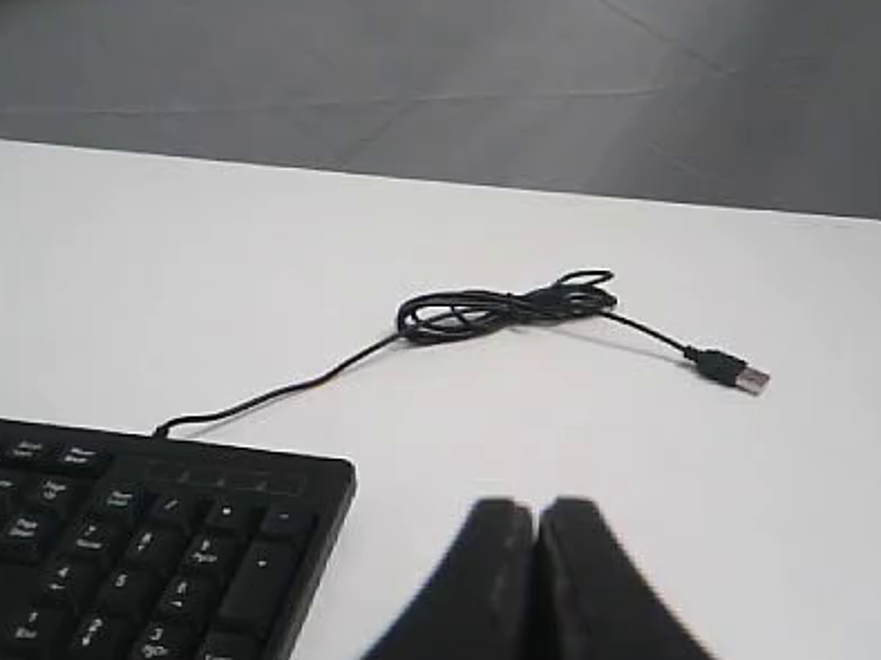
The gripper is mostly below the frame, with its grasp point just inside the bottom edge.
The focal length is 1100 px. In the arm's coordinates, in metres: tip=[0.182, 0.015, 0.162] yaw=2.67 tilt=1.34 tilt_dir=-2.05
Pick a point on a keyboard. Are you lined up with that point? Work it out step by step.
Keyboard: pixel (57, 611)
Where the gripper would land, going straight down: below the image
Gap right in the image ≈ -0.130 m
Gap up in the image ≈ 0.148 m
Image right, in the arm's axes = (cos(yaw), sin(yaw)) = (cos(2.67), sin(2.67)) = (-0.891, 0.454)
Image up, in the arm's axes = (-sin(yaw), cos(yaw)) = (-0.454, -0.891)
Move = gap right × image right + gap up × image up = -0.130 × (-0.891, 0.454) + 0.148 × (-0.454, -0.891) = (0.049, -0.191) m
Target = tip + move = (0.182, 0.015) + (0.049, -0.191) = (0.231, -0.176) m
Distance to move = √(0.049² + (-0.191)²) = 0.197 m
Lined up (within 0.02 m)? 0.197 ≥ 0.02, so no
